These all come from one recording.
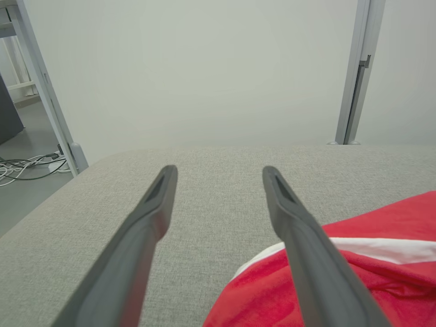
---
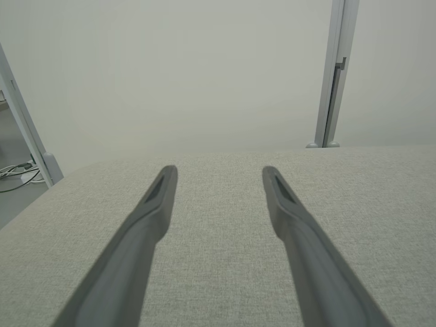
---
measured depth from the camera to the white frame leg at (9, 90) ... 759 millimeters.
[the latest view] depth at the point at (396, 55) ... 589 millimeters.
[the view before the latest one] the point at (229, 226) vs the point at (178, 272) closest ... The point at (178, 272).
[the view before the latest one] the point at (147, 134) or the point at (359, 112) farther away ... The point at (147, 134).
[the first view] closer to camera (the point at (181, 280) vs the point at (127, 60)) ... The point at (181, 280).
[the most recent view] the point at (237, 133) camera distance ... 747 millimeters.
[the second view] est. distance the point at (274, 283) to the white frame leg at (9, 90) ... 1010 millimeters.
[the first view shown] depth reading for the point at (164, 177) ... 94 millimeters.
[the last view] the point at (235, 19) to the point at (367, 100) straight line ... 463 millimeters.
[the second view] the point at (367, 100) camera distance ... 659 millimeters.
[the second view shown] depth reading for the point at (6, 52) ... 678 millimeters.
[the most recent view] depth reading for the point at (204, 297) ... 202 millimeters.
